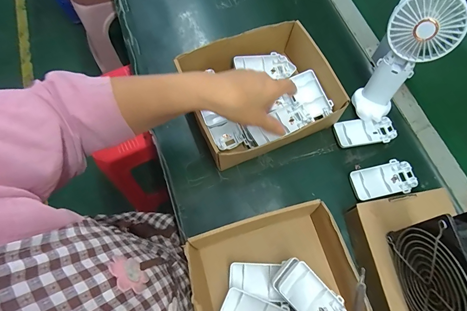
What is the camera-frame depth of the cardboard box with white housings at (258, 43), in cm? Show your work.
Edges: (194, 116), (327, 61)
Physical size across the line of sight ≈ 22.7 cm
Size in the image = √((327 - 194)² + (116 - 61)²) = 144 px
Focal length ≈ 280 px
Depth = focal length · physical size / size in the image = 280 · 22.7 / 144 = 44.1 cm
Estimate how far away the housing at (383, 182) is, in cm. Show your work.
Edges: (353, 190), (413, 172)
Physical size across the line of sight ≈ 9.5 cm
Size in the image = √((413 - 353)² + (190 - 172)²) = 63 px
Depth = focal length · physical size / size in the image = 280 · 9.5 / 63 = 42.2 cm
